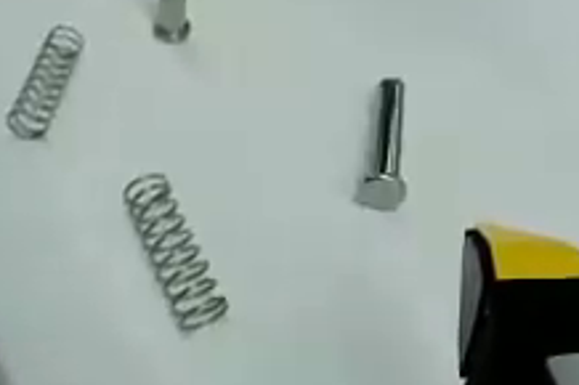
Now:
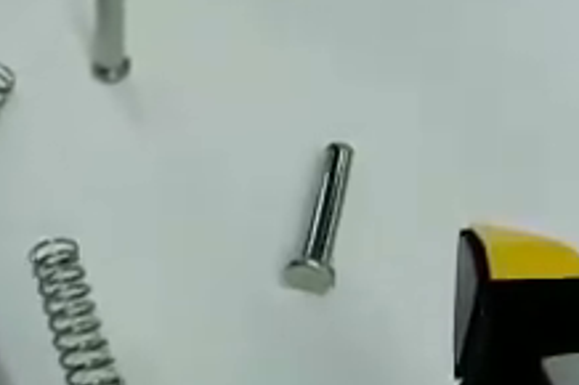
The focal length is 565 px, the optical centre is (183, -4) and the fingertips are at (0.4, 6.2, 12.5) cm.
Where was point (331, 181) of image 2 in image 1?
[389, 109]
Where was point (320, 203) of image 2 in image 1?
[382, 129]
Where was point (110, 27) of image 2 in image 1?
out of view
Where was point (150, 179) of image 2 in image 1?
[222, 122]
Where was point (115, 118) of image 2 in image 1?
[180, 74]
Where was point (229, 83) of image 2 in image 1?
[282, 38]
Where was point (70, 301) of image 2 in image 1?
[166, 234]
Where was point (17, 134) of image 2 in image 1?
[90, 92]
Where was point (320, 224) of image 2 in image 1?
[386, 145]
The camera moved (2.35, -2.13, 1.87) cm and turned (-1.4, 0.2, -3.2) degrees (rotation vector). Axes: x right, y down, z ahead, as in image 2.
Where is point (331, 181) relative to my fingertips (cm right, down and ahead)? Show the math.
Match in image 1: (389, 109)
Lens distortion: large, but it has little effect on this depth
Corrected for the turn = (389, 109) rotated by (1.4, -0.2, 3.2) degrees = (380, 106)
Parallax in y = 106 − 181 = -75 px
Pixels from centre = 106 − (-4) = 110 px
Depth = (focal length × move down − pixels from centre × move ahead) ÷ parallax = (565 × (-2.13) − 110 × 1.87) ÷ (-75) = (-1203.45 − 205.7) ÷ (-75) = -1409.15 ÷ (-75) = 18.8 cm
Right of the camera ≈ 5.2 cm
Down from the camera ≈ 6.5 cm
Offset = (right, down, depth) − fingertips = (5.2, 6.5, 18.8) − (0.4, 6.2, 12.5) = (4.8, 0.3, 6.3) cm
Between the fingers? no
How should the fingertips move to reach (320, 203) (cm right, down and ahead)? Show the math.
Match in image 1: (382, 129)
Lens distortion: large, but it has little effect on this depth
Corrected for the turn = (382, 129) rotated by (1.4, -0.2, 3.2) degrees = (371, 125)
Parallax in y = 125 − 203 = -78 px
Pixels from centre = 125 − (-4) = 129 px
Depth = (focal length × move down − pixels from centre × move ahead) ÷ parallax = (565 × (-2.13) − 129 × 1.87) ÷ (-78) = (-1203.45 − 241.23) ÷ (-78) = -1444.68 ÷ (-78) = 18.5 cm
Right of the camera ≈ 4.8 cm
Down from the camera ≈ 7.2 cm
Offset = (right, down, depth) − fingertips = (4.8, 7.2, 18.5) − (0.4, 6.2, 12.5) = (4.4, 1.0, 6.0) cm
Between the fingers? no
